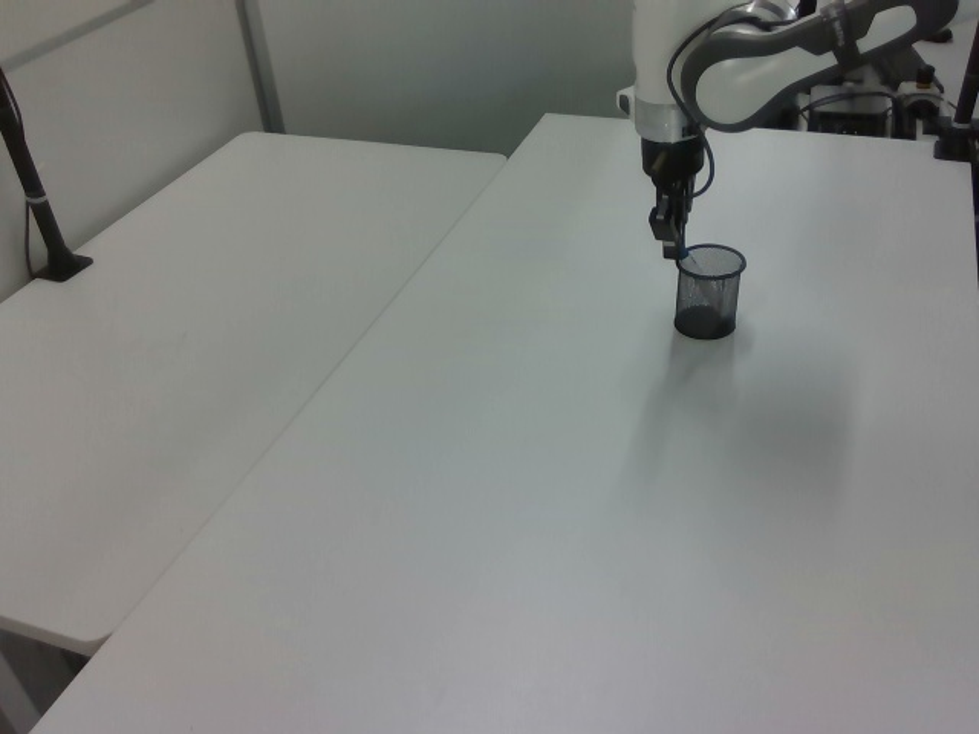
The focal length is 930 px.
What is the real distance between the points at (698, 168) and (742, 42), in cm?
22.5
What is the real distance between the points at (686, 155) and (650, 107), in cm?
7.5
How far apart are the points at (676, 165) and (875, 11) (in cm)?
29.7
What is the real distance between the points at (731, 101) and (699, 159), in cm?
18.7
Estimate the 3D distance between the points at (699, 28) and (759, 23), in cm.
7.5
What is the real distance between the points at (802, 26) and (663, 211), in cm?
29.2
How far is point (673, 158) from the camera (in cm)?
109.5
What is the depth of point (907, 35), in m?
0.857
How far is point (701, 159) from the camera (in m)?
1.115
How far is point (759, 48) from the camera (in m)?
0.898
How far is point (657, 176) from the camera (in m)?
1.120
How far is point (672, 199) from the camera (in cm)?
112.7
